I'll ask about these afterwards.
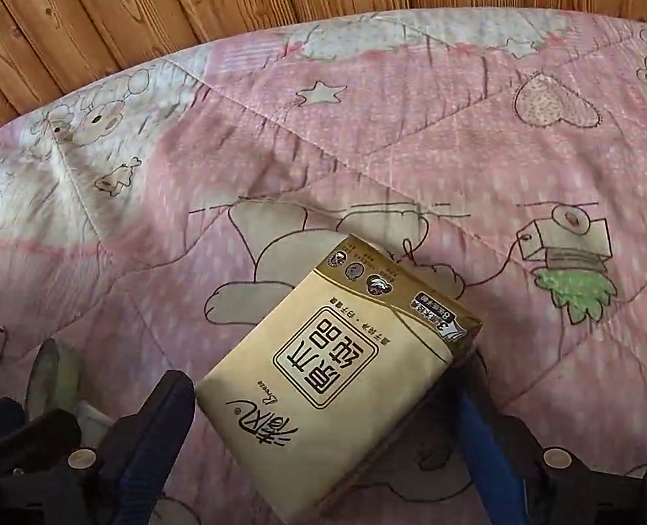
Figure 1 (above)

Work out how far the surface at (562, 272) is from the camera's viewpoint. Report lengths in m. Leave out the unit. 0.111
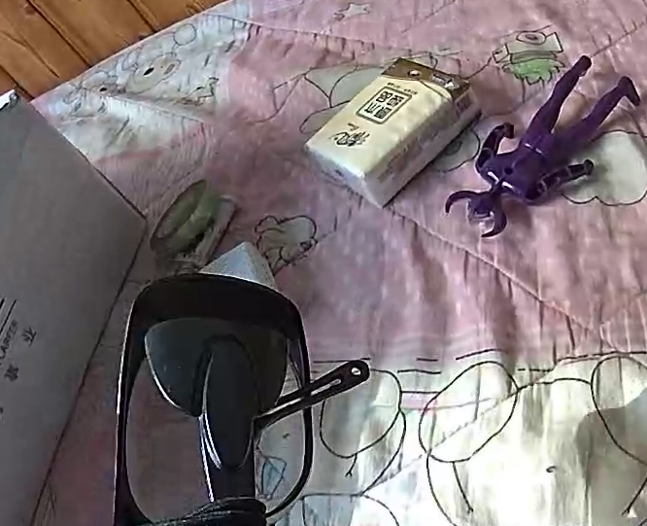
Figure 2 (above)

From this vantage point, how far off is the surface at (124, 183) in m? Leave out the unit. 0.395
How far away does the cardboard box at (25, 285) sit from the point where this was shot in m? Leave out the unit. 0.261
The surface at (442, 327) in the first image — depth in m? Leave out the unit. 0.093
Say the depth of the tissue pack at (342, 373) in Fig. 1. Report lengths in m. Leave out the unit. 0.093
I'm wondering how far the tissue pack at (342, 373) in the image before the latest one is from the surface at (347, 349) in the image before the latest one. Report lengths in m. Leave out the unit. 0.006
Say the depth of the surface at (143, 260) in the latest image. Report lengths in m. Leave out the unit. 0.328
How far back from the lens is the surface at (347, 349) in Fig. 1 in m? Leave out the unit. 0.095
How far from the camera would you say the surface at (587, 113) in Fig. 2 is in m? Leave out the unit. 0.245
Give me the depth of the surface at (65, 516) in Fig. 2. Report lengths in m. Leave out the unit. 0.239
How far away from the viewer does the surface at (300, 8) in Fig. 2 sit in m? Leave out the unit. 0.428
